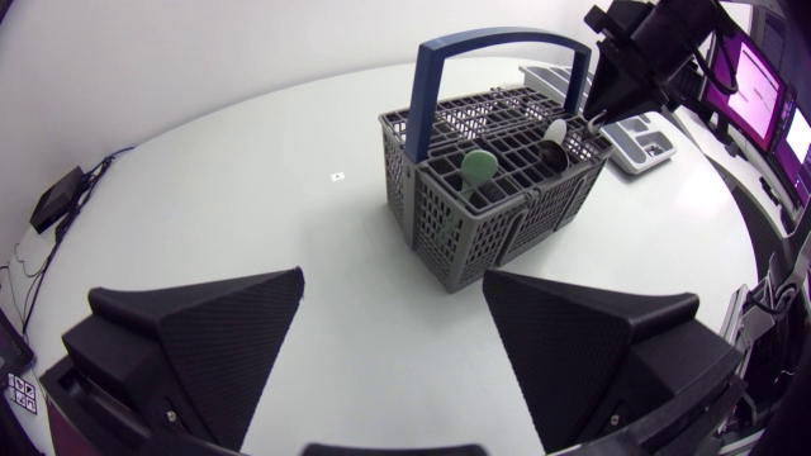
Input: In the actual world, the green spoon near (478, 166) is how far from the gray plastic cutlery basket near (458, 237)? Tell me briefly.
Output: 5.7 cm or so.
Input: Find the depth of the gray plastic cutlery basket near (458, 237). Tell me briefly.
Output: Around 21.1 cm.
